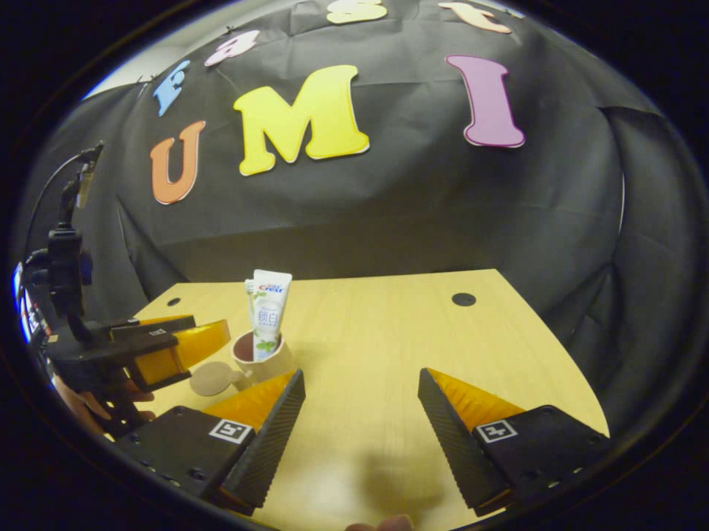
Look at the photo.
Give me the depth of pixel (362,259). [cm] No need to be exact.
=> That's 61 cm.
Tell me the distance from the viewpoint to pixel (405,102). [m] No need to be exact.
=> Somewhere near 0.41 m.
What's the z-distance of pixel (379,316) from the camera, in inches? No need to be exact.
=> Its depth is about 18 in.
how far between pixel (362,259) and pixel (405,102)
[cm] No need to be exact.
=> It's about 45 cm.
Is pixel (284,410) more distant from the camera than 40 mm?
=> yes
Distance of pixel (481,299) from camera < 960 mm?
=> yes
